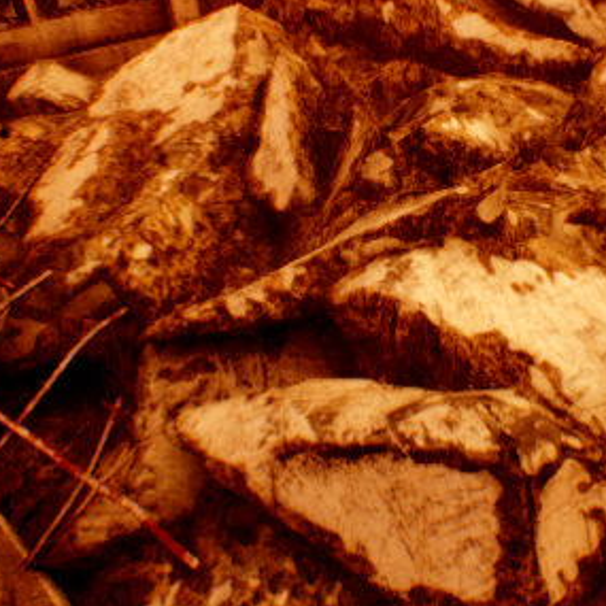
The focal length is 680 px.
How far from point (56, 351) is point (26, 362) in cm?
18

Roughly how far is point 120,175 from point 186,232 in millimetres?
1715

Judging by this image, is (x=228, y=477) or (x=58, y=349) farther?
(x=58, y=349)

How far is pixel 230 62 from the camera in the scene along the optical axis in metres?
6.27

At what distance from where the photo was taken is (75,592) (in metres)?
3.78

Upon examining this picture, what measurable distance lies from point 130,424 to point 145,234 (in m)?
1.18

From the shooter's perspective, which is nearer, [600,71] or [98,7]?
[600,71]

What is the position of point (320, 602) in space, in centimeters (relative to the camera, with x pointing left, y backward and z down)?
(-11, -350, 133)

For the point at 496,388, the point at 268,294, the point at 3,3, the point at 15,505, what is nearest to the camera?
the point at 496,388

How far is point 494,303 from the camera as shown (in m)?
3.78

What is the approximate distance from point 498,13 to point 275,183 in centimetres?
376

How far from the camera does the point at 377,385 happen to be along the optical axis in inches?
129

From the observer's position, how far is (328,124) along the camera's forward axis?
586cm

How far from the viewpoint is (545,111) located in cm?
545

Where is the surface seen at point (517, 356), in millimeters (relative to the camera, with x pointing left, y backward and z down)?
(-1115, -3504, 264)

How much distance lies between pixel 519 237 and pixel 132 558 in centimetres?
282

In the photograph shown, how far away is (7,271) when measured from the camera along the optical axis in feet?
19.3

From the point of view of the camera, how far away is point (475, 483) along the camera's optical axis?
2.84 metres

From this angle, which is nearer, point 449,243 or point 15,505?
point 449,243

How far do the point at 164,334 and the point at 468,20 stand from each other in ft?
13.7

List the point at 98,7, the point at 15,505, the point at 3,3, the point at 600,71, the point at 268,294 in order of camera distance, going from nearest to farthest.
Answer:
the point at 268,294 → the point at 15,505 → the point at 600,71 → the point at 98,7 → the point at 3,3

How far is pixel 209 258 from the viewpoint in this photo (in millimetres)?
4809

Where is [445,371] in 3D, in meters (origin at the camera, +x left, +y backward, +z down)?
(-0.72, -3.43, 0.32)
